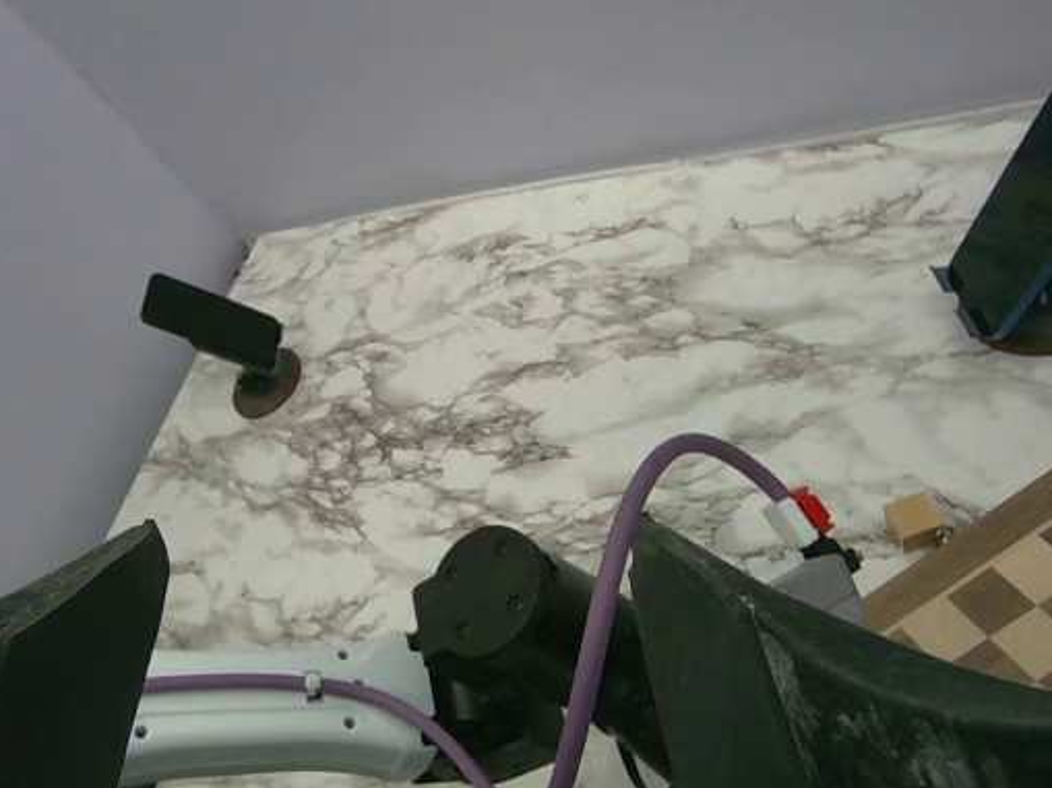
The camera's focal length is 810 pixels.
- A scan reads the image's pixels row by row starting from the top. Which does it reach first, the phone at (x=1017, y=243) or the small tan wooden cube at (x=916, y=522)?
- the phone
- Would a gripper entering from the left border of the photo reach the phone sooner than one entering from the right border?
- no
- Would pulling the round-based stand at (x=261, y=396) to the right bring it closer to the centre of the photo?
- yes
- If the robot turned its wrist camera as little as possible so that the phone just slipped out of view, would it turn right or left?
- left
